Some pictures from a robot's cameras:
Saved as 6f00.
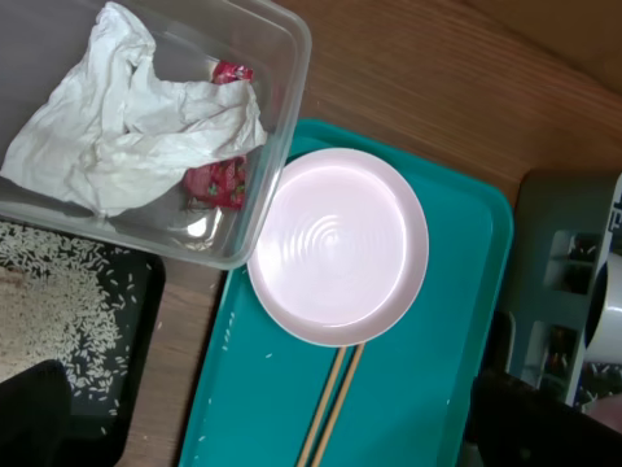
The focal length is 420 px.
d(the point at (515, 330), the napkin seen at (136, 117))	43.7 centimeters
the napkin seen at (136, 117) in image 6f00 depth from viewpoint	31.9 centimeters
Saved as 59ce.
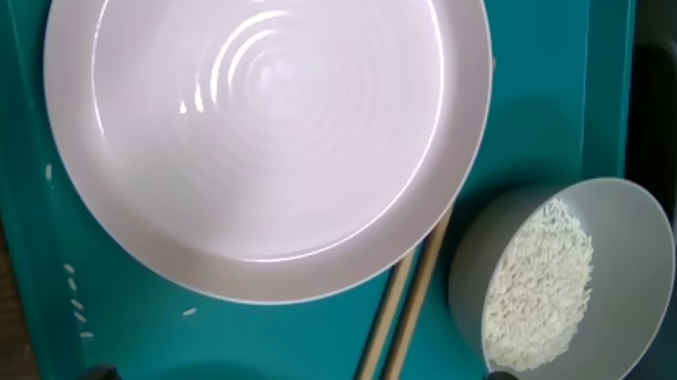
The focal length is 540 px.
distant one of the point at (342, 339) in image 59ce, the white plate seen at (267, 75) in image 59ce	The point at (342, 339) in image 59ce
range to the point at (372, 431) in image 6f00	45.1 centimeters
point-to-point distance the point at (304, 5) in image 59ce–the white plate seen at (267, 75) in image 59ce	3.3 centimeters
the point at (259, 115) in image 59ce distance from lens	23.3 centimeters
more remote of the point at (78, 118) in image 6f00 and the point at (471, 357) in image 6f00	The point at (471, 357) in image 6f00
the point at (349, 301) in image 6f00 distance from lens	42.7 centimeters
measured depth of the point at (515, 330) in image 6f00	47.6 centimeters
